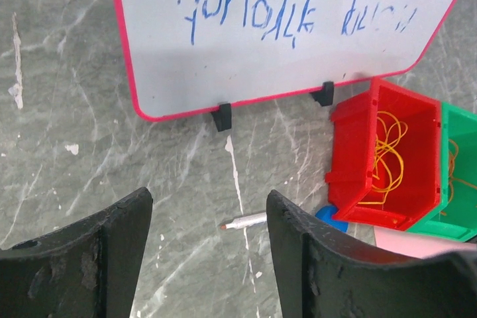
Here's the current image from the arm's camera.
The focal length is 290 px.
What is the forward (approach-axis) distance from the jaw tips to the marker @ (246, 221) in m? approx. 0.081 meters
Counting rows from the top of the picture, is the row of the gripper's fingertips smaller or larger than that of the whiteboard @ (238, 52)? larger
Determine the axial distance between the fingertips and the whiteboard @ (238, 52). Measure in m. approx. 0.190 meters
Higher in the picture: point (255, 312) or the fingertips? the fingertips
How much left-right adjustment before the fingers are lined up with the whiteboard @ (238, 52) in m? right 0.024 meters
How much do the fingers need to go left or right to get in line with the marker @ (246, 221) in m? right 0.038 meters
